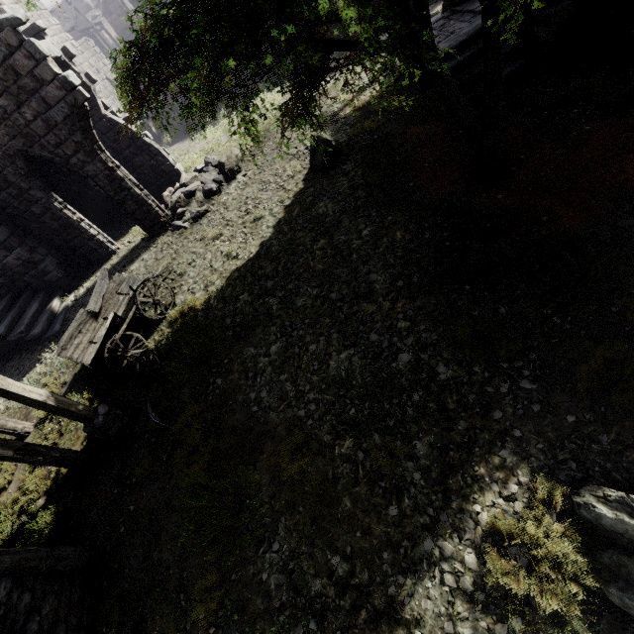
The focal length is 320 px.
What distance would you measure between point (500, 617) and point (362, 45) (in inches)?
290

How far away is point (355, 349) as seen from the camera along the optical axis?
667cm

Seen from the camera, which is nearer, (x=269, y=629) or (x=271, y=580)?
(x=269, y=629)

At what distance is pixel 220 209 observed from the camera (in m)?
12.5

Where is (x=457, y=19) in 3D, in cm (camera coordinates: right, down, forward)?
(507, -1077, 1147)

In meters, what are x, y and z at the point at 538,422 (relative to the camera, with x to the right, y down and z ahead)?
(3.27, 1.56, 4.68)

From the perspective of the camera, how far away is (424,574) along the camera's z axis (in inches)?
169

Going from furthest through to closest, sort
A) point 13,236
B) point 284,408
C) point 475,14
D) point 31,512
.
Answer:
point 13,236, point 475,14, point 31,512, point 284,408

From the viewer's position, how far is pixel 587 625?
350cm

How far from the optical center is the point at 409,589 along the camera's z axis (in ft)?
13.9

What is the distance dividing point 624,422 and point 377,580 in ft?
13.1

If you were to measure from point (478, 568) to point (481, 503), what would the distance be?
0.75 meters

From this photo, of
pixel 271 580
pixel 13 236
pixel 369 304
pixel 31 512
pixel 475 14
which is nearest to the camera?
pixel 271 580

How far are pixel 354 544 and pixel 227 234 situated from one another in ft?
32.4

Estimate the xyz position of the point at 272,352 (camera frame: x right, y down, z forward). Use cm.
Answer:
(-105, 84, 759)

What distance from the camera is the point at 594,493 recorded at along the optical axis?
146 inches

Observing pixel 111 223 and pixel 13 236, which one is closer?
pixel 13 236

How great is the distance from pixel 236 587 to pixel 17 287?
14893 mm

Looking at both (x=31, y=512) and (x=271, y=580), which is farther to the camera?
(x=31, y=512)

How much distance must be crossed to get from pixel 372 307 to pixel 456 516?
4.06m

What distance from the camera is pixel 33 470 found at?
29.1ft

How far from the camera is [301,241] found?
9430 millimetres

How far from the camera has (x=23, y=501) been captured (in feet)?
27.1
